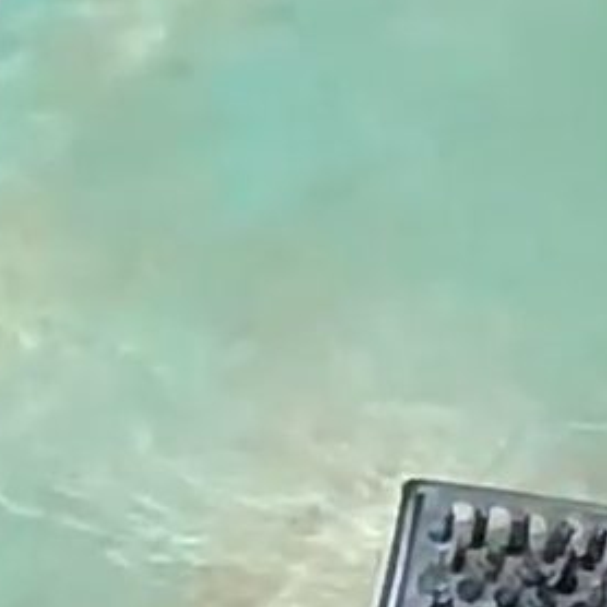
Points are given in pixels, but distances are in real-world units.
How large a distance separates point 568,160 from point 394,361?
0.406 feet

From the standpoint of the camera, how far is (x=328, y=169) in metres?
0.603

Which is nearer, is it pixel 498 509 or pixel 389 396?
pixel 498 509

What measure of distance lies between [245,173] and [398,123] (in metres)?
0.072

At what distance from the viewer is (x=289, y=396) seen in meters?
0.535

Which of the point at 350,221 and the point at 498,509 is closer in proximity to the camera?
the point at 498,509

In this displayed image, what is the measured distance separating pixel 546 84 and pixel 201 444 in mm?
227

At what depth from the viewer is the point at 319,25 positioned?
642 mm

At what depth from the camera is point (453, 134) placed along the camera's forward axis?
60.6 centimetres

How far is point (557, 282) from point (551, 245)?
0.019 metres

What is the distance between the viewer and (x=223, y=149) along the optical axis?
0.613m

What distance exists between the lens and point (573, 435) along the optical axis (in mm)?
512

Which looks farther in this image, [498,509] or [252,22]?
[252,22]

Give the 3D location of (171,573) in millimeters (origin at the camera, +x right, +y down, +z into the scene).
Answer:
(-46, 95, 494)

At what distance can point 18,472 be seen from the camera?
1.708 feet

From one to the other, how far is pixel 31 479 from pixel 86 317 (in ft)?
0.240

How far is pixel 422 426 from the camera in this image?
1.709ft

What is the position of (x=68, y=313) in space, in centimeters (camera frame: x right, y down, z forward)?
(-9.3, 0.4, 56.1)

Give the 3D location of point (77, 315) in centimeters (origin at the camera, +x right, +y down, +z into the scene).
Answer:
(-8.9, 0.5, 56.1)

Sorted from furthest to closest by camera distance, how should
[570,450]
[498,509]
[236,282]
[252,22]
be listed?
[252,22] → [236,282] → [570,450] → [498,509]

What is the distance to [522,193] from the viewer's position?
1.913 ft

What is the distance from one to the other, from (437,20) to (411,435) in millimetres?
217

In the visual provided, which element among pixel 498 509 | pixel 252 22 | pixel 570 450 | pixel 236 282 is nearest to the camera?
pixel 498 509
